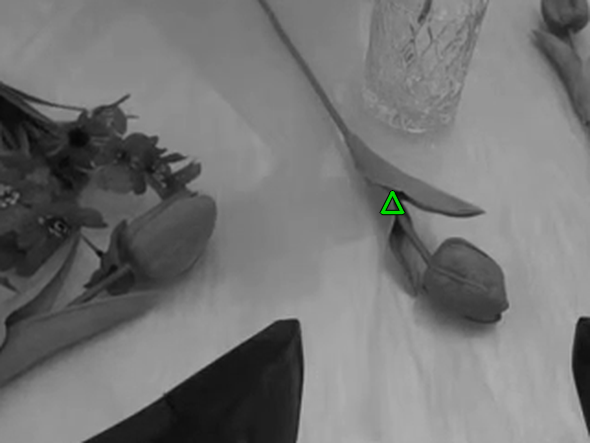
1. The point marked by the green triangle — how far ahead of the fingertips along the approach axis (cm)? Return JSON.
{"answer_cm": 21.0}
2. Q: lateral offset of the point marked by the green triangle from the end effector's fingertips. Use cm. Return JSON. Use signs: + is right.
{"right_cm": -0.7}
